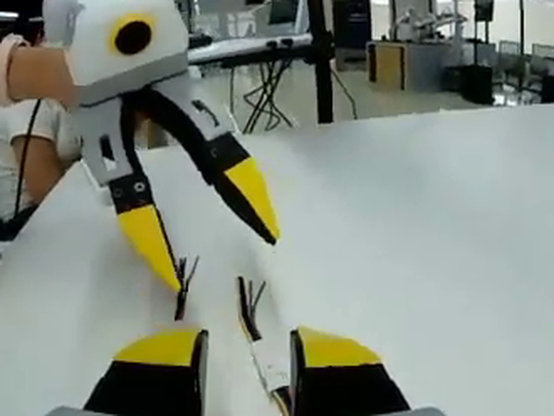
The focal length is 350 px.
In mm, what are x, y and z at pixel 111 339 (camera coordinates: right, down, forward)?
(-103, 87, 197)

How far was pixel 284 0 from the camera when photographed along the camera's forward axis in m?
0.610

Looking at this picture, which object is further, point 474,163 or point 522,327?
point 474,163

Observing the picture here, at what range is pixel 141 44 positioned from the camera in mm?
177

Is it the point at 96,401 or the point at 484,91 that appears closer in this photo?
the point at 96,401

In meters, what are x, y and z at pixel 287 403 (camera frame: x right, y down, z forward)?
(0.007, 0.096, 0.154)

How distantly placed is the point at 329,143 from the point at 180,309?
36.3cm

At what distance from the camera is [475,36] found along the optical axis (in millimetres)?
4088

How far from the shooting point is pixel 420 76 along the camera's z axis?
4185 millimetres

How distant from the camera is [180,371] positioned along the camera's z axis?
8.7 cm

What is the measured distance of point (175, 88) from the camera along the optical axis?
21.2cm

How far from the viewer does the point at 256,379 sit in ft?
0.569

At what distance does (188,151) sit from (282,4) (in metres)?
0.544

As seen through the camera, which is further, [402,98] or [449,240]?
[402,98]

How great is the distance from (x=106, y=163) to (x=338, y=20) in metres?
5.635

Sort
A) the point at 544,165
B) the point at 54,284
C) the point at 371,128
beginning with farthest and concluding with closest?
1. the point at 371,128
2. the point at 544,165
3. the point at 54,284

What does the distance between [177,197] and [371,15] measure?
585.0 cm

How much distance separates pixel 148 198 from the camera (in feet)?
0.591

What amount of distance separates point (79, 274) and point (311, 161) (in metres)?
0.304

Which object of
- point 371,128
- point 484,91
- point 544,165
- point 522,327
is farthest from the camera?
point 484,91

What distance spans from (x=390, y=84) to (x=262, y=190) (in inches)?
186.54

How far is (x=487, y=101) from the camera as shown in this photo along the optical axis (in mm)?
3686

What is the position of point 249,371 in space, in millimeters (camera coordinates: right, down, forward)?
(-13, 90, 179)
